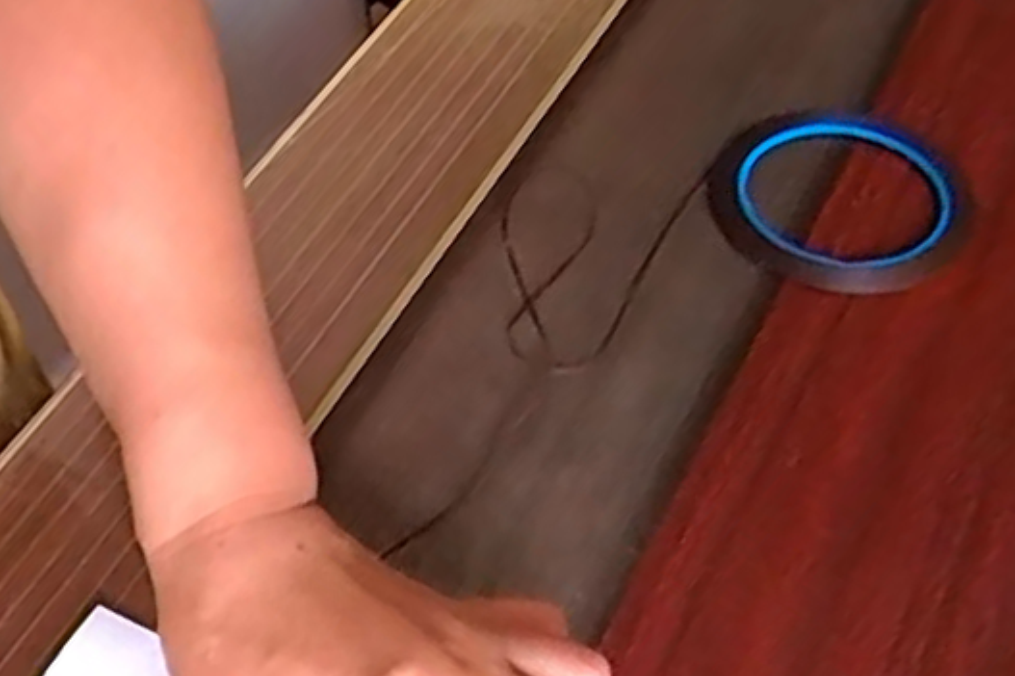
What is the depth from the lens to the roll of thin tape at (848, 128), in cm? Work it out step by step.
Edges: (707, 201), (971, 201)
Actual span across the line of sight ≈ 10.5 cm
Apparent span = 971 - 707 = 264 px
Focal length ≈ 1080 px
Distance = focal length · actual span / apparent span = 1080 · 10.5 / 264 = 43.0 cm
